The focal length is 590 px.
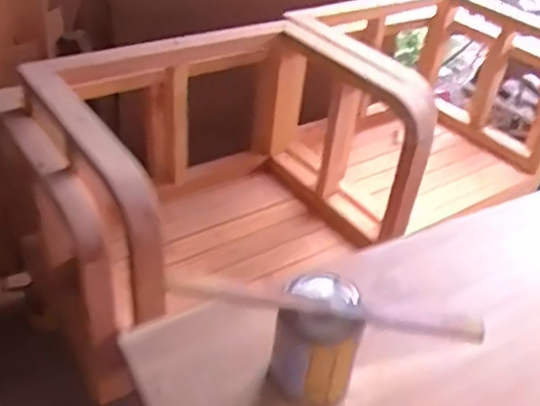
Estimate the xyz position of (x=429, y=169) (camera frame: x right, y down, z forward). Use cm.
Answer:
(55.3, -11.4, 205.3)

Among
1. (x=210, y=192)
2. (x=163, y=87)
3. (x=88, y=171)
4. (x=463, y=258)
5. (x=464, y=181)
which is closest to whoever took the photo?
(x=463, y=258)

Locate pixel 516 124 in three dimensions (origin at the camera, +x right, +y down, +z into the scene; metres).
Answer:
(1.041, -0.329, 2.500)

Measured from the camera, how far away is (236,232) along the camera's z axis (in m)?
1.71

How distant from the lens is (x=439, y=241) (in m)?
0.99

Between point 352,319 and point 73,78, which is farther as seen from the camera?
point 73,78

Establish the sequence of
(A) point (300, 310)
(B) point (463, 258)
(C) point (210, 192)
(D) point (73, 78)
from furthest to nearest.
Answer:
(C) point (210, 192)
(D) point (73, 78)
(B) point (463, 258)
(A) point (300, 310)

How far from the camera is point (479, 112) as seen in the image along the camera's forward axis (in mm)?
2230

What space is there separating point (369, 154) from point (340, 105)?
0.68 metres

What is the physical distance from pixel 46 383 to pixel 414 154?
3.593ft

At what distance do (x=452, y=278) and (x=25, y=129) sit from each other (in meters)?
0.97

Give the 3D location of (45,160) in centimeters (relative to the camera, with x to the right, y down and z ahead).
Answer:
(-49.1, -9.3, 129.4)

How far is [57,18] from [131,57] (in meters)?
0.69

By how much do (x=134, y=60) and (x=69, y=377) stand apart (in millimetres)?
816

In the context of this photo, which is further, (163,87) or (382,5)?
(382,5)

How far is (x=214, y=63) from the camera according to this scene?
177.8 cm

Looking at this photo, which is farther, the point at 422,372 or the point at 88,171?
the point at 88,171

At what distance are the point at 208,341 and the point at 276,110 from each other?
1412 mm

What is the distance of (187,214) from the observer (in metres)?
1.74

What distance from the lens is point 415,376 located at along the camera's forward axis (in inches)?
30.12

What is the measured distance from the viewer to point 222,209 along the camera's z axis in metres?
1.76

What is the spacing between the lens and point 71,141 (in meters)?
1.21

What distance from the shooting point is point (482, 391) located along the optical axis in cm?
76.0
